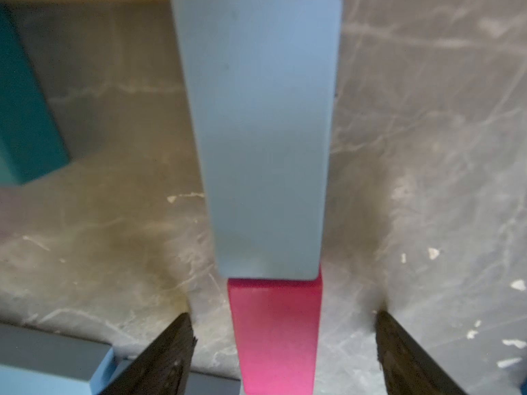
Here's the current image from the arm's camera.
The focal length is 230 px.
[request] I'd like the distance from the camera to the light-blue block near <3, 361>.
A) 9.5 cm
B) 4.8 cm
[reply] A
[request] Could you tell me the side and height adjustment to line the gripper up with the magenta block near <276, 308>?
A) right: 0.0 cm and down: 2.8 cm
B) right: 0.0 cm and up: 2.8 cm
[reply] B
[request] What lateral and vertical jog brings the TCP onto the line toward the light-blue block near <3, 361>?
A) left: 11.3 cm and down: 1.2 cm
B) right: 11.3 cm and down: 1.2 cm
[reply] A
